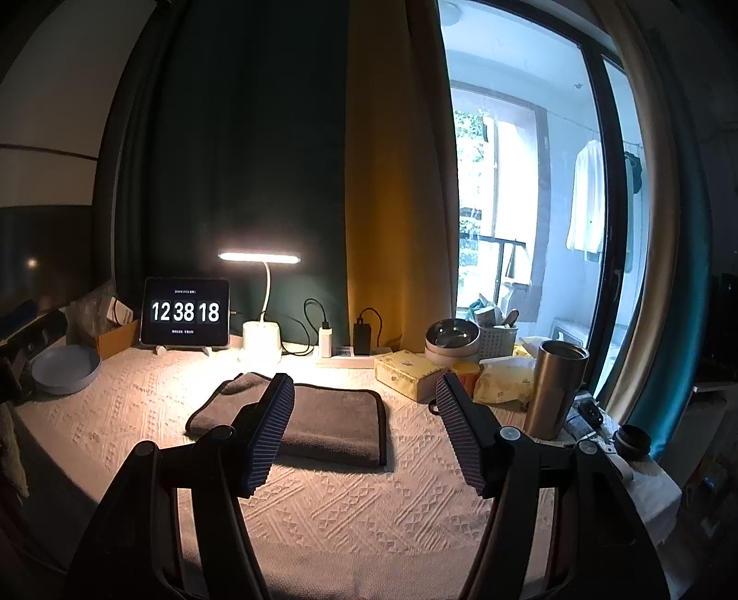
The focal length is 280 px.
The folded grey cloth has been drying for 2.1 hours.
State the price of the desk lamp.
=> Can't tell from the photo.
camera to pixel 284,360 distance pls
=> ~0.652 meters
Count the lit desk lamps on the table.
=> One lamp.
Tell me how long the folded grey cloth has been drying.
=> The folded grey cloth has been drying for 2.1 hours.
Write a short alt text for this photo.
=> Two black gripper jaws reach over a cloth-covered table by a window, with a folded cloth and various household items on it.
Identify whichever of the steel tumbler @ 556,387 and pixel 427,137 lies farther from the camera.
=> pixel 427,137
